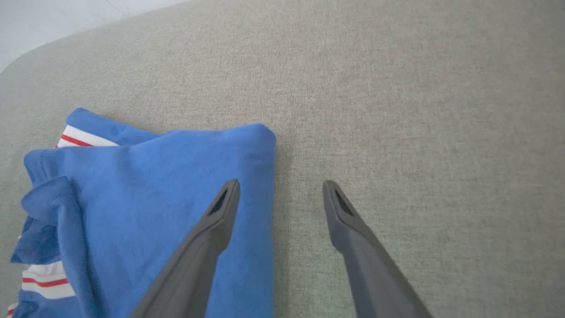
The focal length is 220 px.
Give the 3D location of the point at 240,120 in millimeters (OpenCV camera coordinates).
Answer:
(-35, -46, 183)

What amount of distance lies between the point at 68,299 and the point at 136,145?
4.91 inches

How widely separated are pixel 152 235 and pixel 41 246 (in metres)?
0.10

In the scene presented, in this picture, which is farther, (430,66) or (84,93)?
(84,93)

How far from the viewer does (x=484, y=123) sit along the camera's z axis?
143mm

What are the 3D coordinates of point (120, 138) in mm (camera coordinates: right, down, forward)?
(-143, -32, 189)

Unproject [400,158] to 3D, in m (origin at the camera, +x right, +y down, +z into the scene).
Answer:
(0.080, -0.011, 0.147)

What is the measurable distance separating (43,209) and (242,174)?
16.3cm

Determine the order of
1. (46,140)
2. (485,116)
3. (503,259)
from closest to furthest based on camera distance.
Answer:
(503,259) < (485,116) < (46,140)

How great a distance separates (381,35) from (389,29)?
0.44 inches

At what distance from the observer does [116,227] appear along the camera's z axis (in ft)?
0.51

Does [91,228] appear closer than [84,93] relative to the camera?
Yes

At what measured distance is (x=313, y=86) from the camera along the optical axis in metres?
0.18

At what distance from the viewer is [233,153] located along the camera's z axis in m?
0.14

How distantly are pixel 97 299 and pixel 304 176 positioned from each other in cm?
17.0

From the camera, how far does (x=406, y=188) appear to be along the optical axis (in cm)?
14.0

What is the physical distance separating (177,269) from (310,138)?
126 millimetres

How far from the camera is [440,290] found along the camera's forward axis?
0.12 m

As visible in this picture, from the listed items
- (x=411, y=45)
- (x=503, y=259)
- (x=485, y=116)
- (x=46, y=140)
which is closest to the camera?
(x=503, y=259)

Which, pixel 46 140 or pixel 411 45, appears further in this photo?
pixel 46 140

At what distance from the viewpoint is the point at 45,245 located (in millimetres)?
163

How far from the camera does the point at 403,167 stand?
0.14m

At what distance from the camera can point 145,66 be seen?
0.815ft
